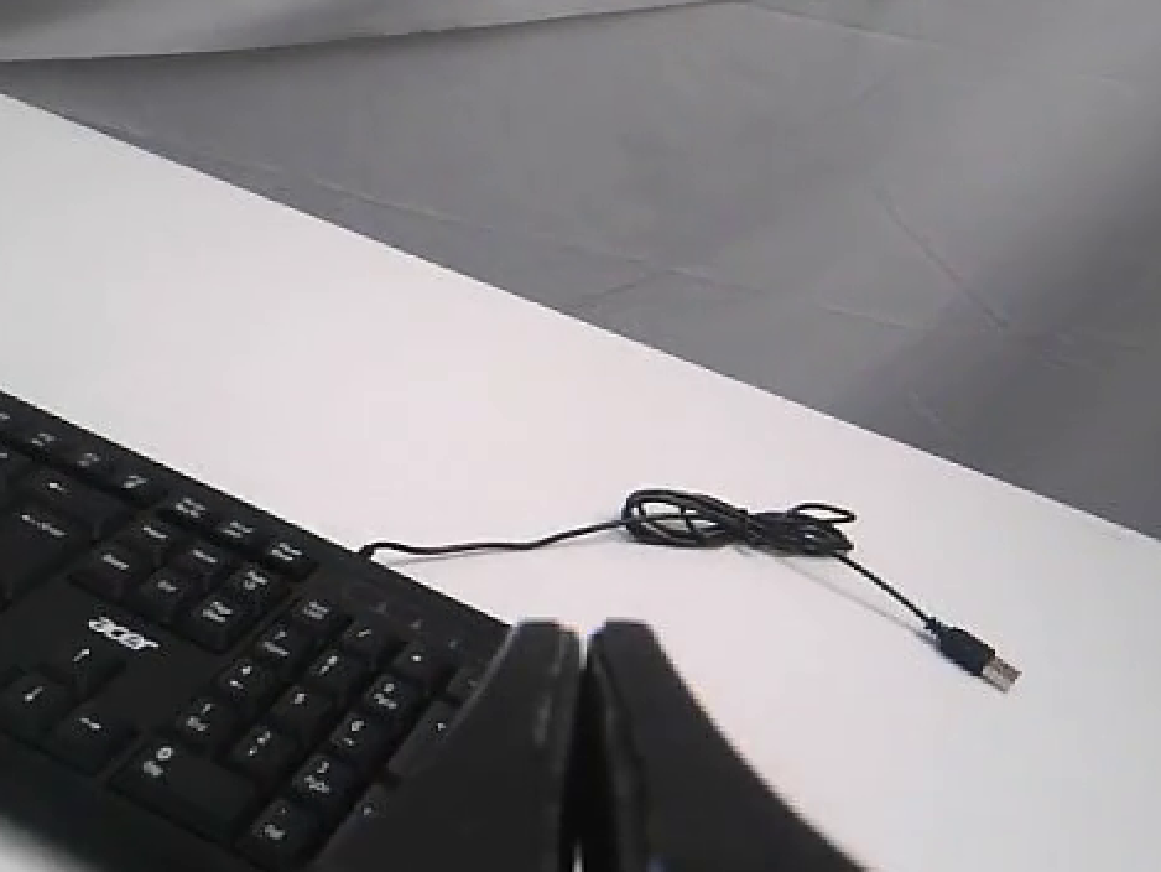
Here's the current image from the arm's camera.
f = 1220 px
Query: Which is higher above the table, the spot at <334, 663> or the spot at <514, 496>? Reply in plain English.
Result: It's the spot at <334, 663>.
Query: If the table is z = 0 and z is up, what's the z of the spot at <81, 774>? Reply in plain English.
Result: It's 1.9 cm up.
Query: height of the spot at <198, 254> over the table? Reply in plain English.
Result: It's 0.0 cm up.
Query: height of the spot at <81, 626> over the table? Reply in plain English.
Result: It's 2.1 cm up.
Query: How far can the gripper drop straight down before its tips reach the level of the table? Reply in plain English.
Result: The tips are 19.7 cm up.
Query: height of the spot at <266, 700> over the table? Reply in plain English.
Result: It's 2.3 cm up.
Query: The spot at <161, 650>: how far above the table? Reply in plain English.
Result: Its height is 2.2 cm.
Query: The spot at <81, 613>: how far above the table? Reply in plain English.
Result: It's 2.1 cm up.
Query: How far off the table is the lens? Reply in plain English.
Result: The camera is at 28.1 cm.
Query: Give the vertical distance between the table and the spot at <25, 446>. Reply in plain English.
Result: It's 2.3 cm up.
